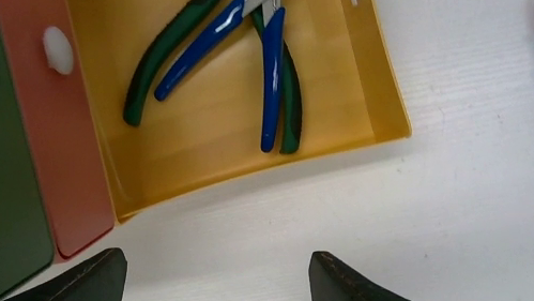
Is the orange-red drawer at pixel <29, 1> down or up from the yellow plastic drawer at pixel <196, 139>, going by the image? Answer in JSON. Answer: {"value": "up"}
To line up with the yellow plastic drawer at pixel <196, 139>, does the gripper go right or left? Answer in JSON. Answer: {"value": "left"}
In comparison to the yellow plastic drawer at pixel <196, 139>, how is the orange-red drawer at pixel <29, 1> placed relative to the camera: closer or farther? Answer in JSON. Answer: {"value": "closer"}
